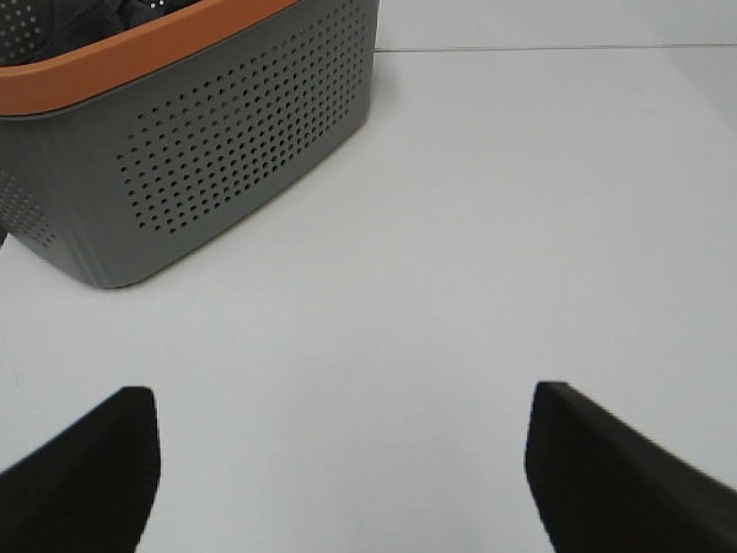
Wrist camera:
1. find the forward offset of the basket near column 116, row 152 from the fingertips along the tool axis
11.1 inches
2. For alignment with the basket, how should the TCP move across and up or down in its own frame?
Left: 5.4 inches and up: 0.2 inches
